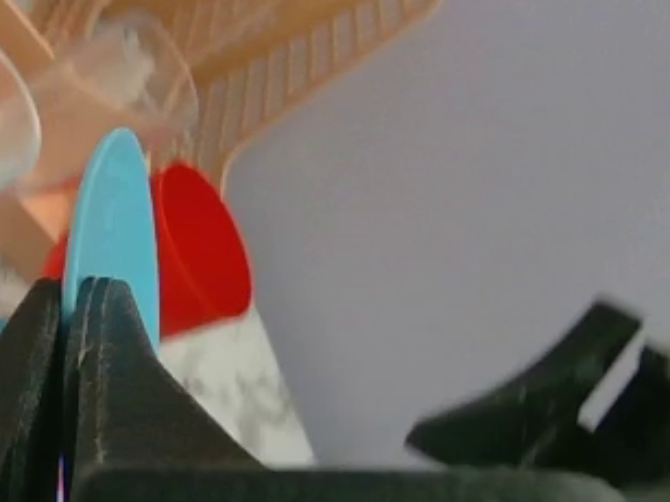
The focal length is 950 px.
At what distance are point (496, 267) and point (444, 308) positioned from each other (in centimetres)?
5.9

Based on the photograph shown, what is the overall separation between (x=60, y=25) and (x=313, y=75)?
199 mm

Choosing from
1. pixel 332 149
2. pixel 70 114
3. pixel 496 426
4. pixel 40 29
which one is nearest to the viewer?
pixel 496 426

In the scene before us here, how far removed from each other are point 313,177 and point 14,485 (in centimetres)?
85.2

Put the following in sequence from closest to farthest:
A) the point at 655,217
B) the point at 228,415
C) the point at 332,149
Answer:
the point at 228,415
the point at 655,217
the point at 332,149

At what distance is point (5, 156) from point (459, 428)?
0.688 feet

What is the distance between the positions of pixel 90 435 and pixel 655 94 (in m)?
0.811

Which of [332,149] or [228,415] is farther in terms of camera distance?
[332,149]

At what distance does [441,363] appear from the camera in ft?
2.937

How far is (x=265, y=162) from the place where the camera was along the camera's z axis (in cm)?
93.0

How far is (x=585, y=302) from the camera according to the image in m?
0.857

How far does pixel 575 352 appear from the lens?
1.424ft

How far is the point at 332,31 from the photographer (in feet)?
2.529

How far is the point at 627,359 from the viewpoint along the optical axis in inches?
19.65

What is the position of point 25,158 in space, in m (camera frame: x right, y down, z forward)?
(-0.110, -0.033, 0.323)

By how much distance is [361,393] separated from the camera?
0.918 meters

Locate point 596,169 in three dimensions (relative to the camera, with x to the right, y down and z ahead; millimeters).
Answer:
(211, -70, 849)

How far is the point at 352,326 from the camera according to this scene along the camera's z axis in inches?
36.08

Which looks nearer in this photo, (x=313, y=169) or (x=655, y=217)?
(x=655, y=217)

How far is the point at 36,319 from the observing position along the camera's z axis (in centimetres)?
11.6

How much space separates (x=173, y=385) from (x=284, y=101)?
25.79 inches

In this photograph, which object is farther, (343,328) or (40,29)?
(343,328)

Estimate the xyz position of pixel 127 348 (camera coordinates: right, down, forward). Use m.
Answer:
(-0.024, 0.011, 0.108)
